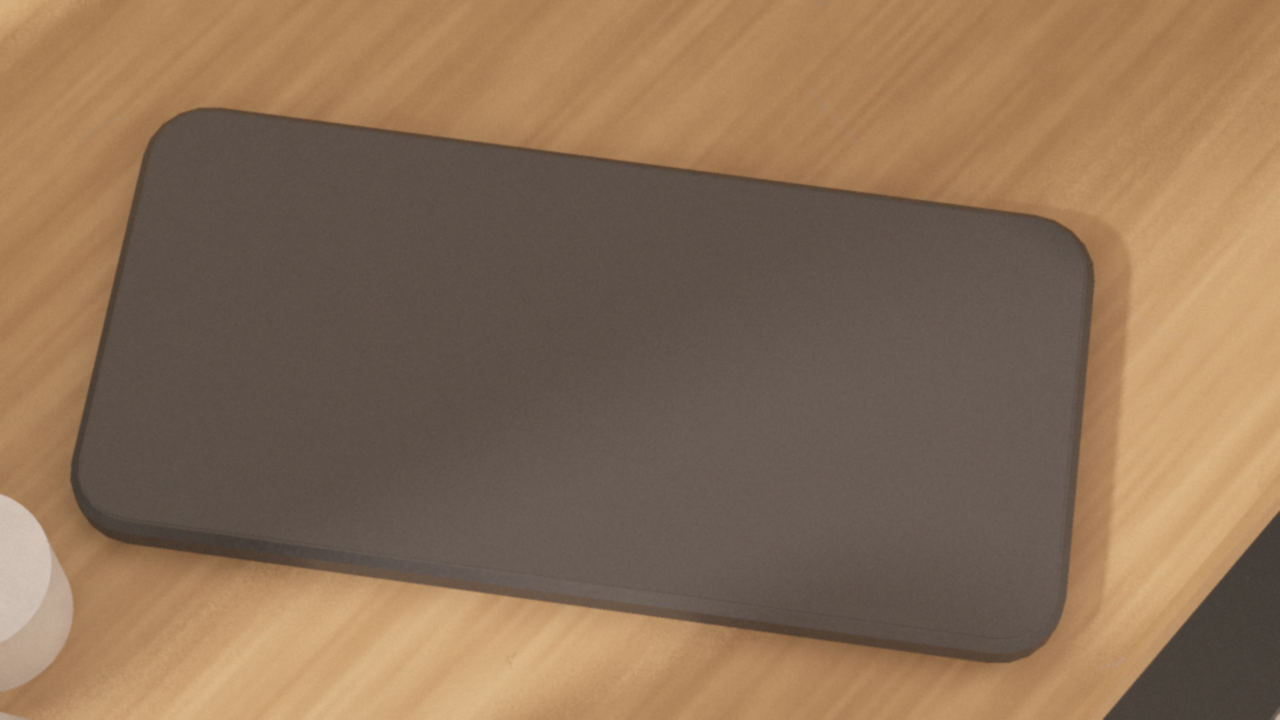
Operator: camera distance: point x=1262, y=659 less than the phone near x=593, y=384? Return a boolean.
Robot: false
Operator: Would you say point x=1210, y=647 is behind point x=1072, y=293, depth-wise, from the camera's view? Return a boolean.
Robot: true
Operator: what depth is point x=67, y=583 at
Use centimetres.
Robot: around 47.8 cm
